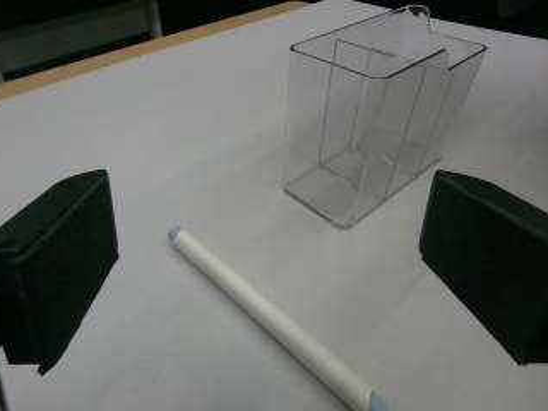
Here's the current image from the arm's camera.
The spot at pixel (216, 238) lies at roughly 24.1 cm from the camera.
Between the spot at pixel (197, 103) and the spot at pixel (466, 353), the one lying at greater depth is the spot at pixel (197, 103).
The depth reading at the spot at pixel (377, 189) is 24.6 cm.
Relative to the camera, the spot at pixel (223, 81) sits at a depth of 42.0 cm.
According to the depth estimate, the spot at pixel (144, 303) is 20.3 cm from the camera.
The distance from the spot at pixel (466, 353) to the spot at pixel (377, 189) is 10.4 cm.
